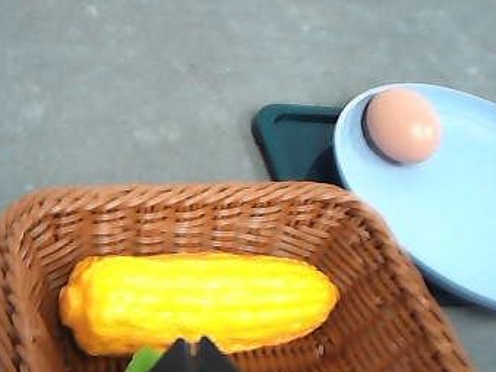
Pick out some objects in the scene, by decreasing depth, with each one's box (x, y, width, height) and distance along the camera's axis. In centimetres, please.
- orange egg: [364, 88, 78, 76], 45.7 cm
- yellow toy corn: [60, 253, 279, 103], 27.6 cm

